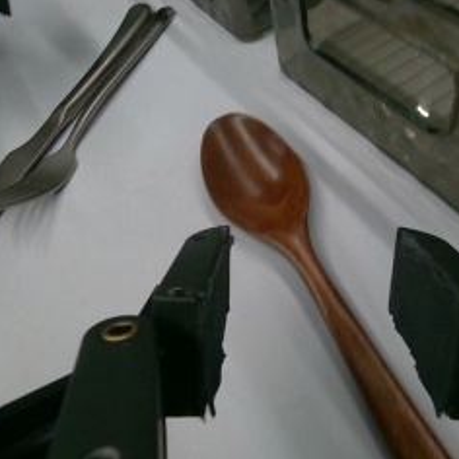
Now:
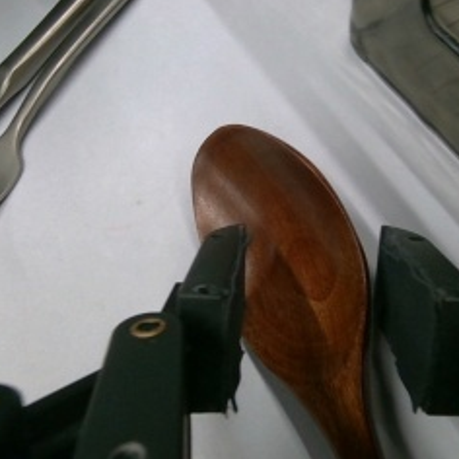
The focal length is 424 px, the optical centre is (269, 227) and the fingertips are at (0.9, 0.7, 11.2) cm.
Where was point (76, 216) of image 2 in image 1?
[115, 186]
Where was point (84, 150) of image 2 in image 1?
[116, 150]
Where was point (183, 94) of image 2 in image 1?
[177, 112]
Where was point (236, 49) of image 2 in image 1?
[209, 82]
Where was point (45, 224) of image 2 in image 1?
[95, 192]
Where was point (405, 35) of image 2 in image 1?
[306, 59]
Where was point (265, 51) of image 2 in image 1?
[228, 81]
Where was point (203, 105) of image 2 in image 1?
[190, 118]
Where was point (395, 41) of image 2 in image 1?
[304, 65]
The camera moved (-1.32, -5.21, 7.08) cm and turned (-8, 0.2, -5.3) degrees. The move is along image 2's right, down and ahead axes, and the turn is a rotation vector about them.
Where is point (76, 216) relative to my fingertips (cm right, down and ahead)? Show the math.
In image 1: (115, 186)
Lens distortion: small
Corrected for the turn = (115, 186) rotated by (8, -0.2, 5.3) degrees = (117, 110)
Parallax in y = 110 - 216 = -106 px
Pixels from centre = 110 - 227 = -117 px
Depth = (focal length * move down - pixels from centre * move ahead) / parallax = (424 * (-5.21) - (-117) * 7.08) / (-106) = (-2209.04 - (-828.36)) / (-106) = -1380.68 / (-106) = 13.0 cm
Right of the camera = (x - centre x) * depth / focal length = (76 - 269) * 13.0 / 424 = -5.9 cm
Down from the camera = (y - centre y) * depth / focal length = (216 - 227) * 13.0 / 424 = -0.3 cm
From the fingertips = (right, down, depth) - fingertips = (-5.9, -0.3, 13.0) - (0.9, 0.7, 11.2) = (-6.8, -1.0, 1.8) cm
Between the fingers? no
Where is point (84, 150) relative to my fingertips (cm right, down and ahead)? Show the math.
In image 1: (116, 150)
Lens distortion: small
Corrected for the turn = (116, 150) rotated by (8, -0.2, 5.3) degrees = (119, 72)
Parallax in y = 72 - 150 = -78 px
Pixels from centre = 72 - 227 = -155 px
Depth = (focal length * move down - pixels from centre * move ahead) / parallax = (424 * (-5.21) - (-155) * 7.08) / (-78) = (-2209.04 - (-1097.4)) / (-78) = -1111.64 / (-78) = 14.3 cm
Right of the camera = (x - centre x) * depth / focal length = (84 - 269) * 14.3 / 424 = -6.2 cm
Down from the camera = (y - centre y) * depth / focal length = (150 - 227) * 14.3 / 424 = -2.6 cm
From the fingertips = (right, down, depth) - fingertips = (-6.2, -2.6, 14.3) - (0.9, 0.7, 11.2) = (-7.1, -3.3, 3.1) cm
Between the fingers? no
